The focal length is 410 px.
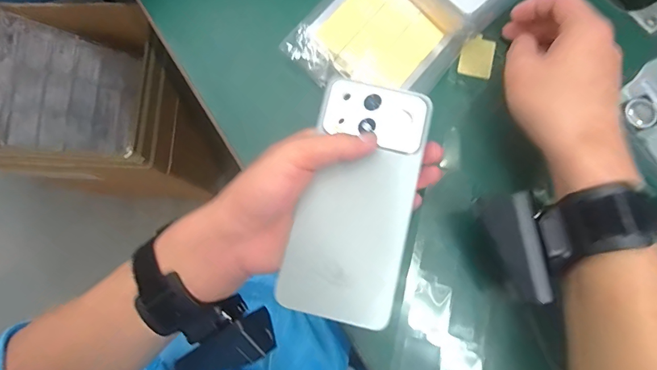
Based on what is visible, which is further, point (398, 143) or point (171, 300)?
point (398, 143)

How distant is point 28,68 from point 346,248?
0.795m

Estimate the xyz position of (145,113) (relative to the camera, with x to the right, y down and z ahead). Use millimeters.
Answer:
(-315, -122, 687)

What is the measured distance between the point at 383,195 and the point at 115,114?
28.77 inches

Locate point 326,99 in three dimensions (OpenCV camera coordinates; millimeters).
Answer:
(-1, -59, 278)

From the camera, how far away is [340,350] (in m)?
0.432

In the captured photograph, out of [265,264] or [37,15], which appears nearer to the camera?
[265,264]

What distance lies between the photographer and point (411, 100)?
0.907ft

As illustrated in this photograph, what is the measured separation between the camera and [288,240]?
0.261m

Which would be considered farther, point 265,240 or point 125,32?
point 125,32

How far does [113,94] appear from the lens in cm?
79.9

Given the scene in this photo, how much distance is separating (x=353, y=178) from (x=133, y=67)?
753 mm

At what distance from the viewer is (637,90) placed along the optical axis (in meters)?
0.331

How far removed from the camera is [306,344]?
0.432 meters

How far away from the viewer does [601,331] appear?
22.5 cm

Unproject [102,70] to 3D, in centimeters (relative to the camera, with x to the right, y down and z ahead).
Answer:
(-44.7, -22.6, 78.5)

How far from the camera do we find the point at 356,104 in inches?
10.90

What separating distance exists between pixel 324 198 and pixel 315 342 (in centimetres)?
23.1

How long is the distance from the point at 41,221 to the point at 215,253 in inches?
64.41

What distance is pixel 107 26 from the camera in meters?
0.774

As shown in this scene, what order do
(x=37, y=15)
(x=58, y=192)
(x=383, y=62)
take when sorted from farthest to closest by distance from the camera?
(x=58, y=192)
(x=37, y=15)
(x=383, y=62)

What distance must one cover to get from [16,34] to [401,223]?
842 millimetres

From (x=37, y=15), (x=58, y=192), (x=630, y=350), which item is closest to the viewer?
(x=630, y=350)
